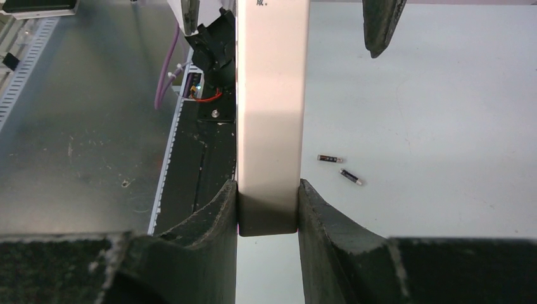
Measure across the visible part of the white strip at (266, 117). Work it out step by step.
Physical size ≈ 2.8 cm
Edge pixels: (237, 116), (303, 119)
Size in pixels = √((303 - 237)² + (119 - 116)²) = 66 px
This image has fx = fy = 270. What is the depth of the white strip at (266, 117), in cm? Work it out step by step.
Depth = focal length · physical size / size in pixels = 270 · 2.8 / 66 = 11.5 cm
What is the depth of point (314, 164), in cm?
48.0
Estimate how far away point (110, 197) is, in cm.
46.2
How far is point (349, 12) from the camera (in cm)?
63.4
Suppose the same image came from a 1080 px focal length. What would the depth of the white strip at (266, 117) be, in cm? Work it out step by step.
Depth = focal length · physical size / size in pixels = 1080 · 2.8 / 66 = 45.8 cm
